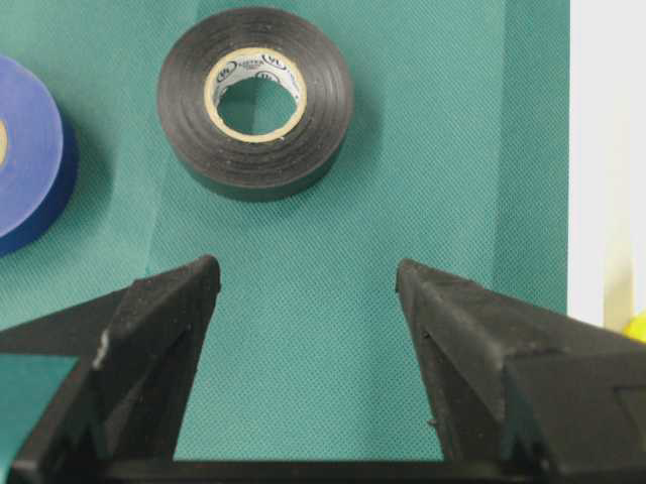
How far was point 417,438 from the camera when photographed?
0.230 m

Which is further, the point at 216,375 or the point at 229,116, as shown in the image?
the point at 229,116

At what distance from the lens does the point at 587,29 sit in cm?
21.8

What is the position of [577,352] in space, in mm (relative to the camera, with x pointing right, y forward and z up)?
(36, 90, -14)

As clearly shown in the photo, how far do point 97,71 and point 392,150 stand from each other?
0.118 metres

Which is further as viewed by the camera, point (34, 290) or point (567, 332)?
point (34, 290)

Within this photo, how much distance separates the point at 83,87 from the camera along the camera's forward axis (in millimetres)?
251

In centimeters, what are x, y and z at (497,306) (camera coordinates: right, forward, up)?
(3.0, 11.2, -0.9)

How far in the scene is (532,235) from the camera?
24.7 centimetres

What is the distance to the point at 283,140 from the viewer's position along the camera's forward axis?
0.231 metres

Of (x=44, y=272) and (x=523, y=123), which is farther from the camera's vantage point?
(x=523, y=123)

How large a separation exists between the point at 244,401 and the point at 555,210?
0.447ft

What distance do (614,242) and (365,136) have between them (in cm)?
10.2

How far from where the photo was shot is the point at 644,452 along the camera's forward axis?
7.8 centimetres

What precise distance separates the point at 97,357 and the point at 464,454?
6.5cm

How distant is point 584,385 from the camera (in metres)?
0.081

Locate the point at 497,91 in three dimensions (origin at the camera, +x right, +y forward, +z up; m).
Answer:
(0.071, 0.260, 0.064)

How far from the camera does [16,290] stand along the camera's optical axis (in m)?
0.232

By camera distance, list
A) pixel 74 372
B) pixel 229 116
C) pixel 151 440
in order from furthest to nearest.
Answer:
1. pixel 229 116
2. pixel 151 440
3. pixel 74 372

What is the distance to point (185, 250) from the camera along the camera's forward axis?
0.239 meters

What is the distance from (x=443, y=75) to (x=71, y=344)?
8.08 inches

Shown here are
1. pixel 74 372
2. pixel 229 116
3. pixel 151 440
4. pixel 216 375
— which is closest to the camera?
pixel 74 372

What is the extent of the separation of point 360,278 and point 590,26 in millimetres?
116
